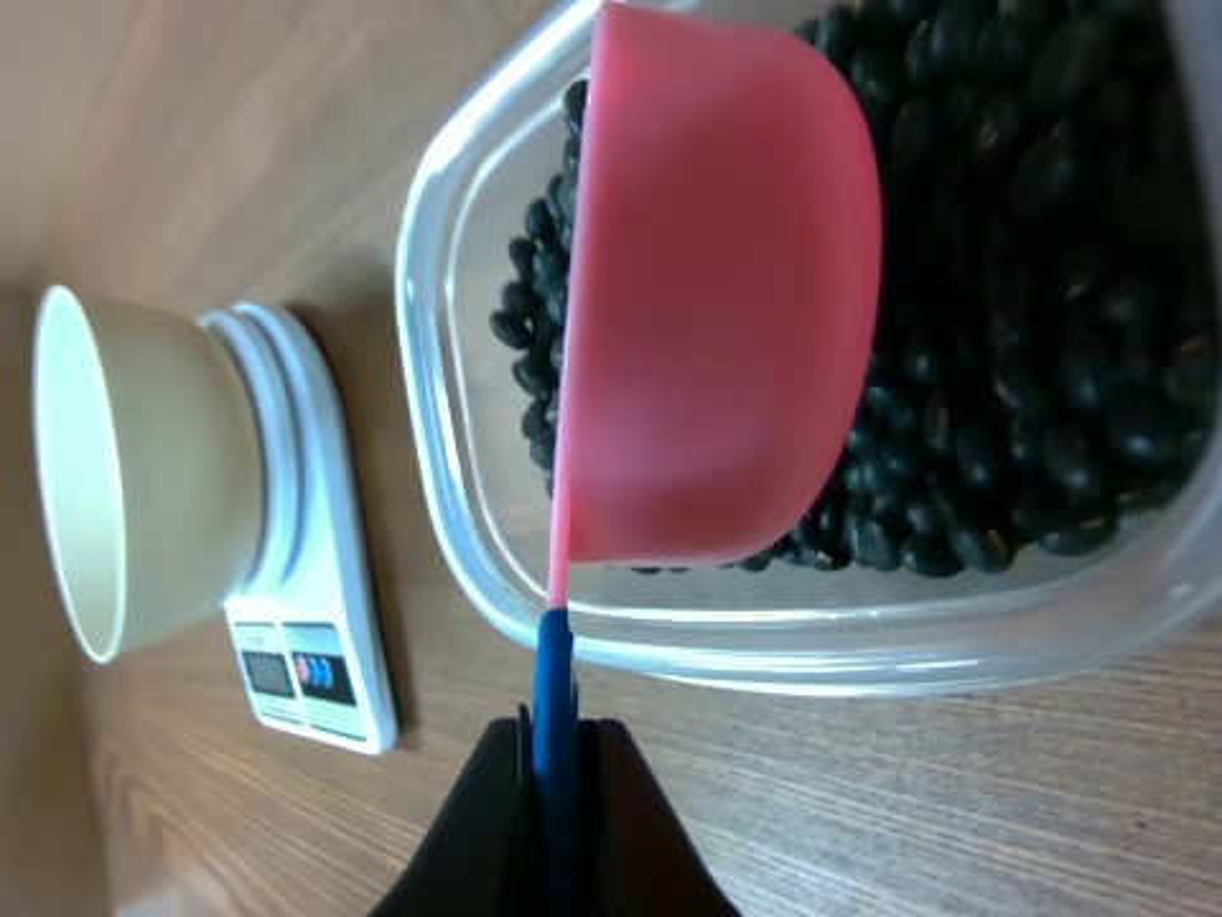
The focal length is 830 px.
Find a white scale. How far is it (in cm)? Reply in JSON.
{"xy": [301, 622], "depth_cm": 39.4}
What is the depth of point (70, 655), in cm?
101.2
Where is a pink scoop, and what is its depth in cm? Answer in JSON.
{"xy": [653, 513], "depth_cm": 10.1}
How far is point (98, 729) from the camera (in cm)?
94.8
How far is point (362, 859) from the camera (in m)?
0.423
